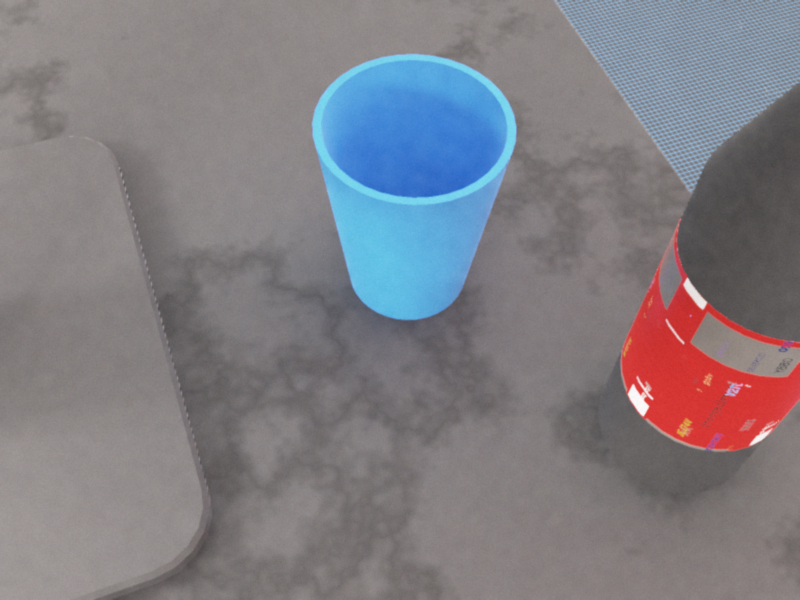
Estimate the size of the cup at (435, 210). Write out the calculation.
Real span ~ 10.2 cm
Edge pixels: (395, 56), (457, 295)
Apparent span = sqrt((457 - 395)**2 + (295 - 56)**2) = 247 px
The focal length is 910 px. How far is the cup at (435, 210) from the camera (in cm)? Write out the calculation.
Depth = focal length * real span / apparent span = 910 * 10.2 / 247 = 37.6 cm
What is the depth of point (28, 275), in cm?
38.6
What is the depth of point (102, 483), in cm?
33.7
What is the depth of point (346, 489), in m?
0.35
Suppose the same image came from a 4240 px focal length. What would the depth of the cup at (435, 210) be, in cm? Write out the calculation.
Depth = focal length * real span / apparent span = 4240 * 10.2 / 247 = 175.1 cm
